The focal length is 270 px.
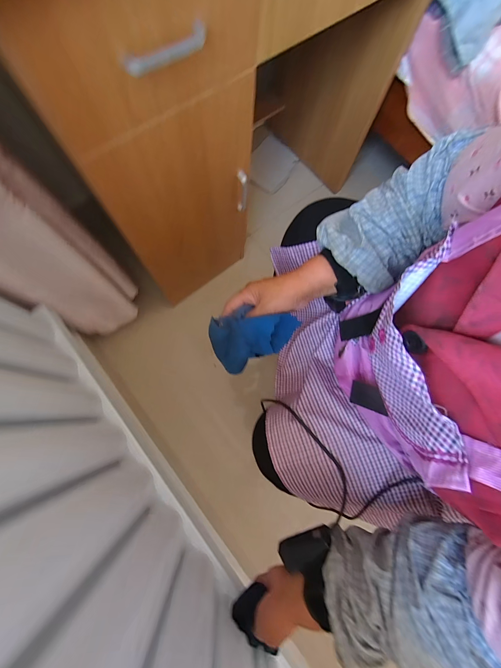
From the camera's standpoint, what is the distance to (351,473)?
0.39 metres

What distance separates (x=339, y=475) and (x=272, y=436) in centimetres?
11.0

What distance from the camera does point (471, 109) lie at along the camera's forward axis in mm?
632

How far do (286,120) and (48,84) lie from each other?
966mm

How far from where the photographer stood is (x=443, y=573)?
0.25 m

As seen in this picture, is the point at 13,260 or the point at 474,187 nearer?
the point at 474,187

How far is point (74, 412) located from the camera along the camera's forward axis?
1.341 feet

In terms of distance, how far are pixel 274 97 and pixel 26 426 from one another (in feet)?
3.69

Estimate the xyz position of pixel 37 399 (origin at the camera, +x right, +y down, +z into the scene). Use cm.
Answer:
(-27.4, 8.5, 35.0)

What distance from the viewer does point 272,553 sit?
0.74m

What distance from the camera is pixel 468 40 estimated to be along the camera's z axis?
1.809ft

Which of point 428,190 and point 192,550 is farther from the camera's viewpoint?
point 192,550

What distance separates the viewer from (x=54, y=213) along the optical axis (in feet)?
1.56

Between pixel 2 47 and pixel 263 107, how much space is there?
0.92 m

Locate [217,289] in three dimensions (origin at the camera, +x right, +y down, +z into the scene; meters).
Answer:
(-0.115, -0.156, 0.956)

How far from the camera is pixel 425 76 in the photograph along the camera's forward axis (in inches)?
24.17

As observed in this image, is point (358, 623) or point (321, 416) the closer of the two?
point (358, 623)

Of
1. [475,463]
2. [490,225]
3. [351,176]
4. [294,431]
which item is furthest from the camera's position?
[351,176]

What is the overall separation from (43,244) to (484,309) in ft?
1.88

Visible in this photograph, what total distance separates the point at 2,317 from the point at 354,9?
0.73 m

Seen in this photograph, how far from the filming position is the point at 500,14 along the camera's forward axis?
521 millimetres

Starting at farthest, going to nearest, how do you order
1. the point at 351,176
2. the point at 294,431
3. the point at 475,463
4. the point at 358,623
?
the point at 351,176, the point at 294,431, the point at 358,623, the point at 475,463

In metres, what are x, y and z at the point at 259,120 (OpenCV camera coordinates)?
(0.033, -0.772, 0.980)
